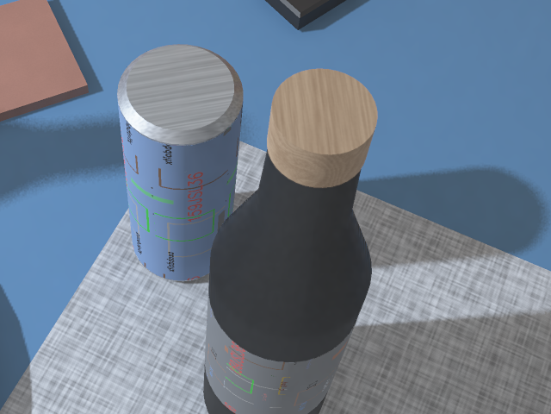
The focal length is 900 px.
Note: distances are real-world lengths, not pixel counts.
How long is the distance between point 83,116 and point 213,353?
0.209m

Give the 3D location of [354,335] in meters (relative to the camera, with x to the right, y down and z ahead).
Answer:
(0.041, 0.067, 0.471)

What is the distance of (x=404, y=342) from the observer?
0.472m

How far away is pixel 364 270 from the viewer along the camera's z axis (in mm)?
323

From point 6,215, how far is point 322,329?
24.0cm

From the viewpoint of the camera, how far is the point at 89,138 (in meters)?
0.520

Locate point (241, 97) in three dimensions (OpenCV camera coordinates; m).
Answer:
(-0.014, -0.046, 0.380)

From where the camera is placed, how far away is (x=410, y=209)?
51.5cm

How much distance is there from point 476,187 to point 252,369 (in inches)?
8.95

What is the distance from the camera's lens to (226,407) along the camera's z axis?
405 millimetres

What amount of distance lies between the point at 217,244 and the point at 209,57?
0.318 ft

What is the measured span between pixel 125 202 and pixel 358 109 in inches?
10.58

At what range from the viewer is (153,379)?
1.475 ft

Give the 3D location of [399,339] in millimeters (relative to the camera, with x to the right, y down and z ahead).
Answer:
(64, 69, 472)

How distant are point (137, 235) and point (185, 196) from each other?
6.3 cm

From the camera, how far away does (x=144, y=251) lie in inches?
18.11

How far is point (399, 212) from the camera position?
512 mm

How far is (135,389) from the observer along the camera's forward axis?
44.6cm
